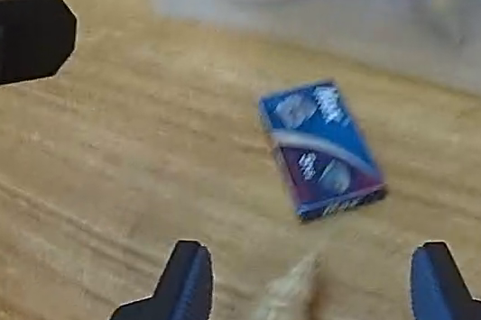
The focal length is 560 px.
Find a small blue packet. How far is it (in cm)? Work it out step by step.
Pixel: (323, 154)
Edges: (277, 164), (361, 134)
Apparent size = √((361 − 277)² + (164 − 134)²) = 89 px
Real size ≈ 2.8 cm
Distance = focal length × real size / apparent size = 560 × 2.8 / 89 = 17.6 cm
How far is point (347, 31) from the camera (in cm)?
19.6
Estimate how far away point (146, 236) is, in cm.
16.0
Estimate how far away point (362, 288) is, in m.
0.146
